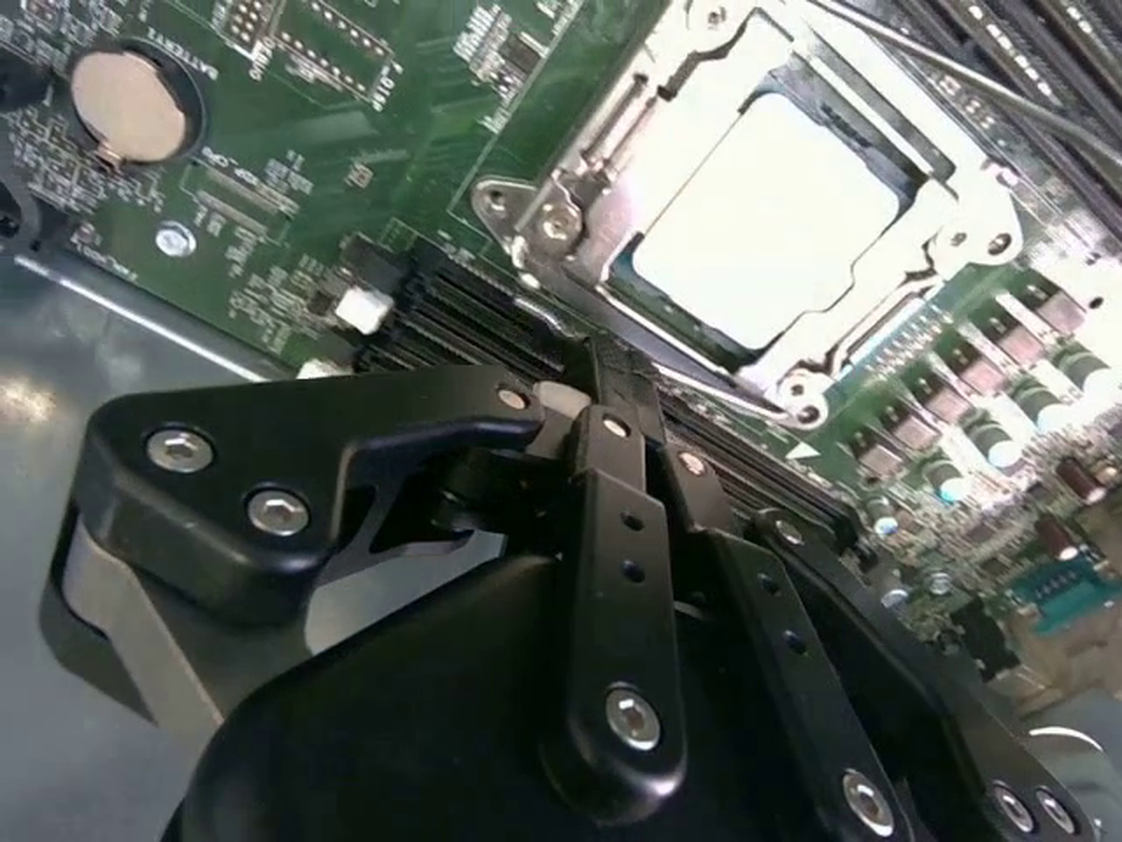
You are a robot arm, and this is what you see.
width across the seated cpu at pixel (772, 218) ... 0.04 m
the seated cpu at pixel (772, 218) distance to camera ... 0.14 m
